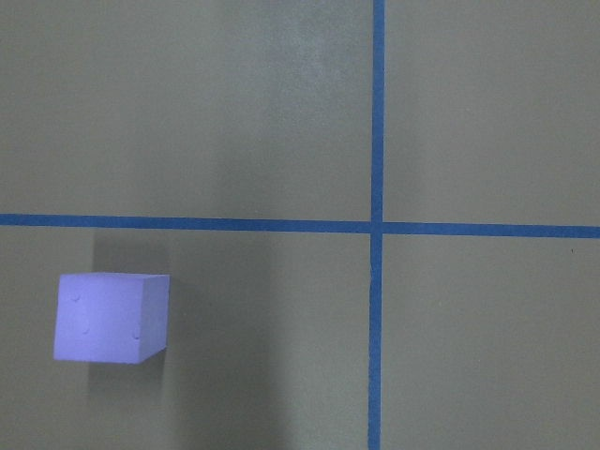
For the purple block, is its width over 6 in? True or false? False
